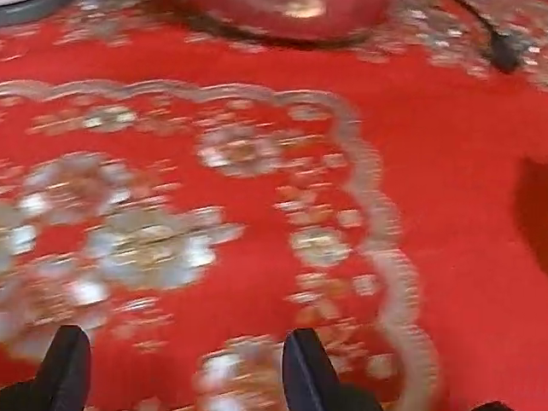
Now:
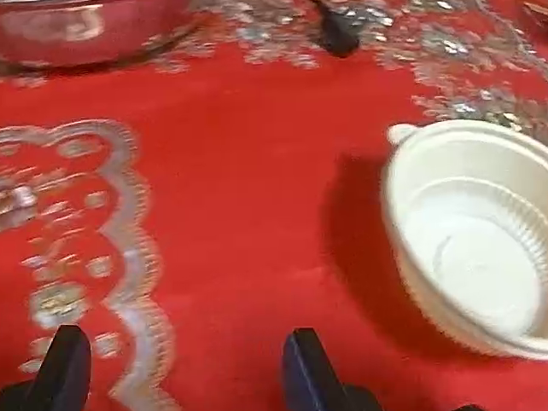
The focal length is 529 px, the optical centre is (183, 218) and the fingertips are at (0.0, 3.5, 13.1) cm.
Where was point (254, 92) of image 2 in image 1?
[442, 91]
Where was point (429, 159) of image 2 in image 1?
out of view
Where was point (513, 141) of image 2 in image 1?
out of view
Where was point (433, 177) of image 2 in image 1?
out of view
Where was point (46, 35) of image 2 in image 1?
[267, 5]
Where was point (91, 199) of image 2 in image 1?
[330, 159]
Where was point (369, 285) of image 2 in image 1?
out of view
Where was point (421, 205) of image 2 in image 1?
out of view
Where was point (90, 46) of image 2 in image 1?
[305, 24]
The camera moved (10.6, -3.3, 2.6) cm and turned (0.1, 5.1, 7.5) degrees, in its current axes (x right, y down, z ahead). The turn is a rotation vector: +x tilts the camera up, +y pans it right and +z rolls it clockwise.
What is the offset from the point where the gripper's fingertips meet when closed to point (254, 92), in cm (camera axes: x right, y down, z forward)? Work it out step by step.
Match in image 1: (442, 91)
Lens distortion: too large to triangulate
Depth by eye ≈ 35.6 cm
Right of the camera ≈ 4.9 cm
Down from the camera ≈ -8.7 cm
Offset = (right, down, depth) - fingertips = (4.9, -8.7, 35.6) - (0.0, 3.5, 13.1) = (4.9, -12.2, 22.5) cm
Would the fingertips close on that exact spot? no
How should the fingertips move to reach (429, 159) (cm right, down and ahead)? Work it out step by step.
Match in image 1: out of view, so can't triangulate
Depth by eye ≈ 25.6 cm
Right of the camera ≈ 12.9 cm
Down from the camera ≈ -3.1 cm
Offset = (right, down, depth) - fingertips = (12.9, -3.1, 25.6) - (0.0, 3.5, 13.1) = (12.9, -6.6, 12.5) cm
Would the fingertips close on that exact spot? no
